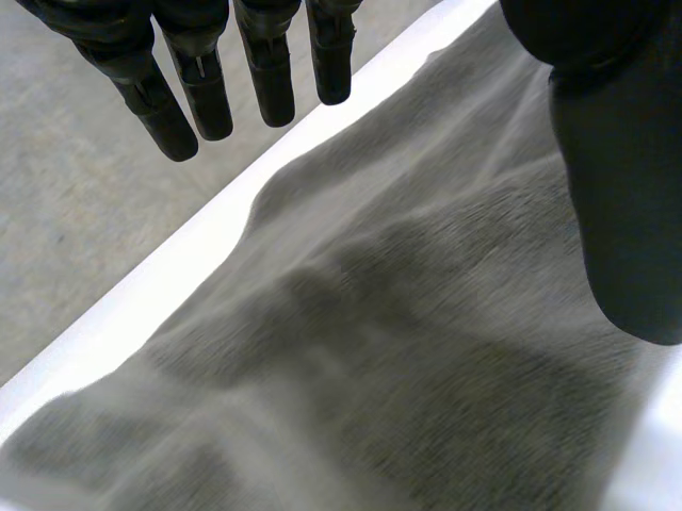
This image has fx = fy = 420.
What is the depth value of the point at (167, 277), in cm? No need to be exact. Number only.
52
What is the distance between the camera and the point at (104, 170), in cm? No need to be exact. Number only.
62
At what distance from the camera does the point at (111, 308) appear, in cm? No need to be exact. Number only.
56
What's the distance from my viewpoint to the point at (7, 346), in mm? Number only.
591
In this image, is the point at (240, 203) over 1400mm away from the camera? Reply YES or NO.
NO
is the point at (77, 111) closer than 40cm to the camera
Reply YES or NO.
NO
